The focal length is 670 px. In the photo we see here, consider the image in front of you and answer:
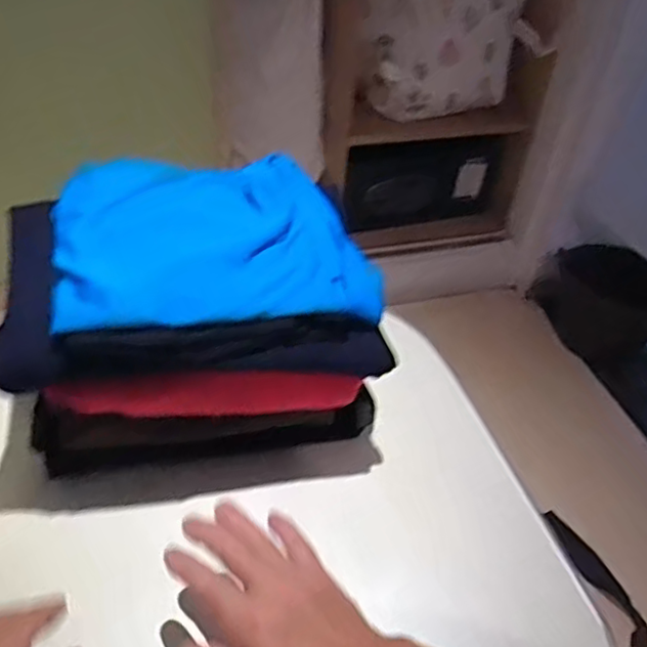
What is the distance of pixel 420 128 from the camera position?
1576mm

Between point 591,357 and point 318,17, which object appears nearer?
point 318,17

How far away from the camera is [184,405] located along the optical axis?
22.76 inches

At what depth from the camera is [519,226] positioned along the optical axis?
1811mm

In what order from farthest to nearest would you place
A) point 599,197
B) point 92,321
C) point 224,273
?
point 599,197, point 224,273, point 92,321

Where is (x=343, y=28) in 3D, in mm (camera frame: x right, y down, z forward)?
(43, -631, 1441)

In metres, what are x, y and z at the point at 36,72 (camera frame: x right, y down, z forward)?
(-0.628, -0.550, 1.473)

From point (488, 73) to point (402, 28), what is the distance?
22.0 cm

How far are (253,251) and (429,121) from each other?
43.68 inches

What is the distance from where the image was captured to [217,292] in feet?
1.81

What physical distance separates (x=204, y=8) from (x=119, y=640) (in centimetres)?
117.0

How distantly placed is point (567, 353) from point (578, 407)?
18.4 centimetres

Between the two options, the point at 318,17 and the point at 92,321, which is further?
the point at 318,17

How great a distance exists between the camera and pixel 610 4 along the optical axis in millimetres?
1353

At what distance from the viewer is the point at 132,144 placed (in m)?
1.58

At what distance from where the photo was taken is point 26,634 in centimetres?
35.4

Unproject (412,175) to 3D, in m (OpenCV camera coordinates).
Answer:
(0.209, -0.350, 1.593)

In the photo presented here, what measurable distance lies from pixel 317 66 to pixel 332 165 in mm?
226

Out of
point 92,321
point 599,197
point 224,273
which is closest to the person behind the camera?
point 92,321

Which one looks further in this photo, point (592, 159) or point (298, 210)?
point (592, 159)

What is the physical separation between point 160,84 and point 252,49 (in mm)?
225

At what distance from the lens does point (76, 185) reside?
0.59m

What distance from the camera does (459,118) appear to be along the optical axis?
158.2cm
